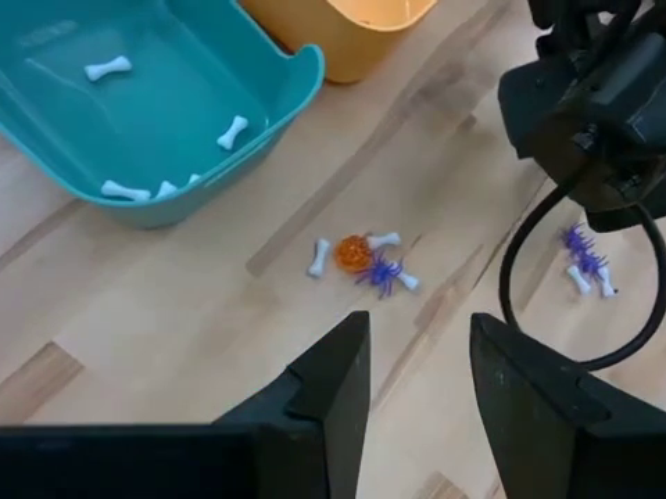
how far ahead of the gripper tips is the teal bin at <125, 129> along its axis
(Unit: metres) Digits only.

0.18

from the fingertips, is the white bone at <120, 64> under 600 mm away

Yes

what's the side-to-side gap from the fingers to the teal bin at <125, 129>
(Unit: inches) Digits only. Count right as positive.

-6

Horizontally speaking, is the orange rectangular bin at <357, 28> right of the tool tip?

No

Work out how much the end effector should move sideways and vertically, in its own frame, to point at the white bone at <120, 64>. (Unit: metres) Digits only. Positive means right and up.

-0.17, 0.07

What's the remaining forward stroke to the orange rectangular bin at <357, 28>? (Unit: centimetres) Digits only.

20

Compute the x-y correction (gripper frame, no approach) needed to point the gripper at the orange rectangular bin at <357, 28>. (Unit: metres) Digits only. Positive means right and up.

-0.03, 0.09

